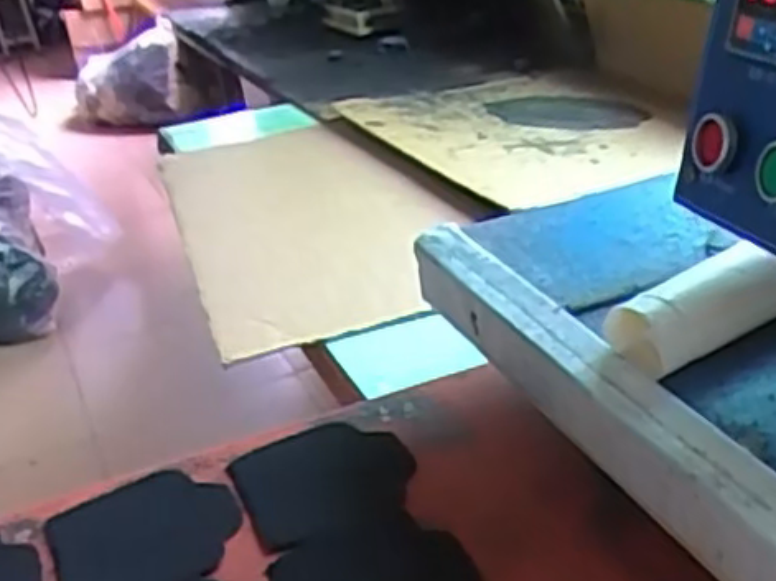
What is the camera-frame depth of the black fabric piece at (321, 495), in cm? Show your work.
Edges: (244, 507), (408, 450)
Physical size across the view ≈ 12.2 cm
Apparent size = √((408 − 244)² + (507 − 450)²) = 174 px
Focal length ≈ 1000 px
Depth = focal length × physical size ÷ apparent size = 1000 × 12.2 ÷ 174 = 70.1 cm
